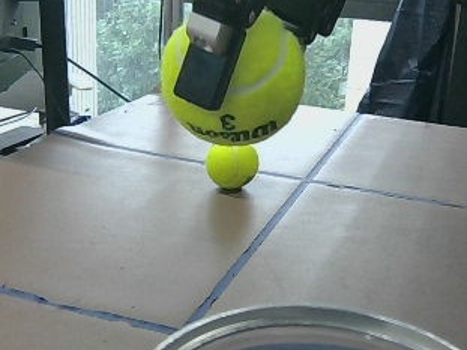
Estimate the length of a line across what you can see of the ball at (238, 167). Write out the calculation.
Physical size ≈ 6.4 cm
Edges: (206, 167), (257, 167)
Apparent size = 257 − 206 = 51 px
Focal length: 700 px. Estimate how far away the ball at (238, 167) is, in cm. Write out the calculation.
Distance = focal length × physical size / apparent size = 700 × 6.4 / 51 = 87.8 cm
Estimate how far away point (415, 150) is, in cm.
111.7
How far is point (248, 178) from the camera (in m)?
0.886
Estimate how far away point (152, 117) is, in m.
1.206
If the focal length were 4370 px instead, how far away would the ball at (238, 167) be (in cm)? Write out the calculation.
Distance = focal length × physical size / apparent size = 4370 × 6.4 / 51 = 548.4 cm
